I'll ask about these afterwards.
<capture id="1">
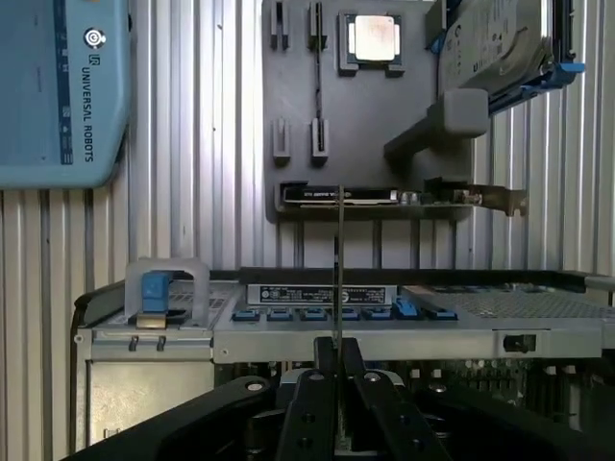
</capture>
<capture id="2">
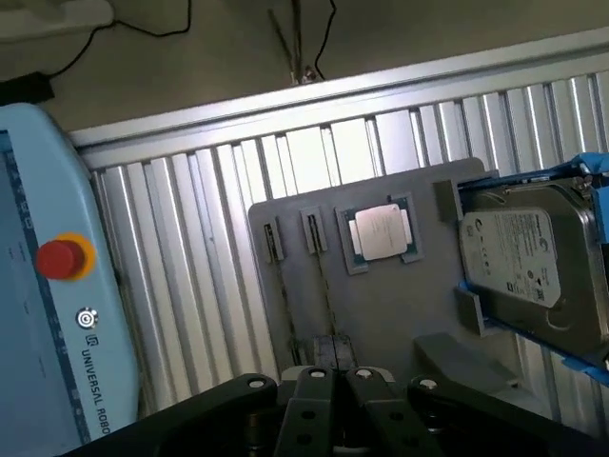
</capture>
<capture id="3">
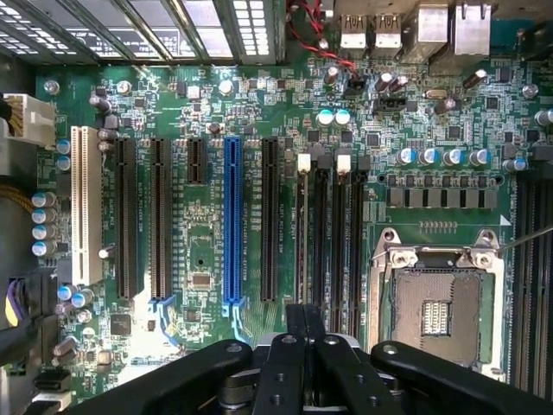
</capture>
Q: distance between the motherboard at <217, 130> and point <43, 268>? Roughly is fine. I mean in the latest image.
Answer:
13 centimeters.
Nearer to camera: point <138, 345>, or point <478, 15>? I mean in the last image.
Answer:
Point <478, 15>.
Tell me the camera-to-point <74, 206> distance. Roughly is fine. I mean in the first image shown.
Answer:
36 centimeters.
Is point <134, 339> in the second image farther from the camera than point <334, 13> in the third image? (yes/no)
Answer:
Yes.
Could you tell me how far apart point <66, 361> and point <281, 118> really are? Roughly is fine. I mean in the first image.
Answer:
31 centimeters.
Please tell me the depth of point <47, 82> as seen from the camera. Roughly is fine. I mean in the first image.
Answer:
32 centimeters.
